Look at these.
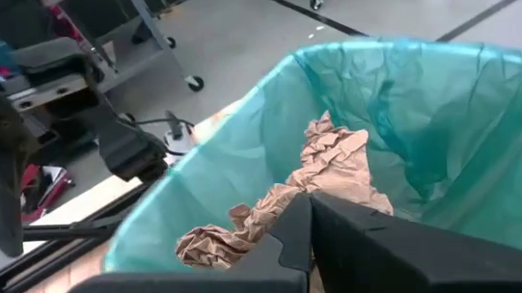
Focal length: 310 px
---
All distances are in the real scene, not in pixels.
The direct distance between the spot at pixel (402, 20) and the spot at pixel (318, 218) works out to 249 cm.
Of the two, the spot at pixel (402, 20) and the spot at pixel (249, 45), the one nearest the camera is the spot at pixel (402, 20).
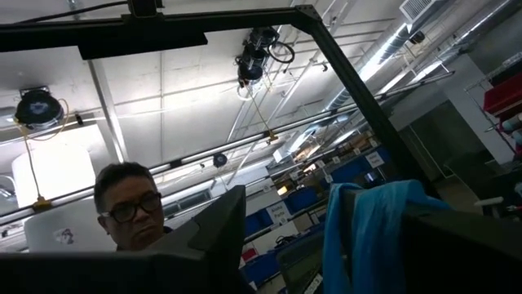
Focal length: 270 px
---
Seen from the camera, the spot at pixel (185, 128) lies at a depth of 390 cm.
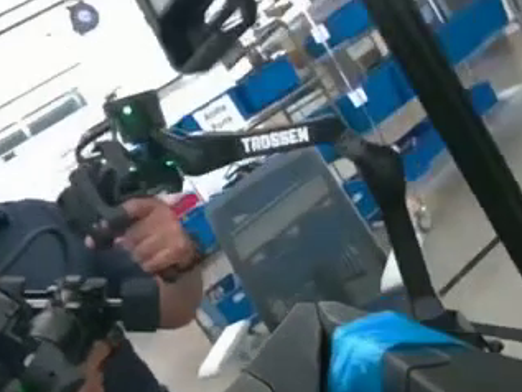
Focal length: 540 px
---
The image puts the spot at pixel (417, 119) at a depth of 383 cm.
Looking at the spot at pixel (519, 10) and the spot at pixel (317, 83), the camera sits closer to the spot at pixel (317, 83).
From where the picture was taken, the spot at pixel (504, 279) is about 255 cm away.
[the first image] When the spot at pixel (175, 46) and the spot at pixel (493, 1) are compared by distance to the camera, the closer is the spot at pixel (493, 1).
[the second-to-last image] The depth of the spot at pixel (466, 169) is 256 cm.
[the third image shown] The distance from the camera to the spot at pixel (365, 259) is 180 cm.
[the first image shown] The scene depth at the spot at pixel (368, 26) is 229 cm.
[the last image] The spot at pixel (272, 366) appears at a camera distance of 7 cm.
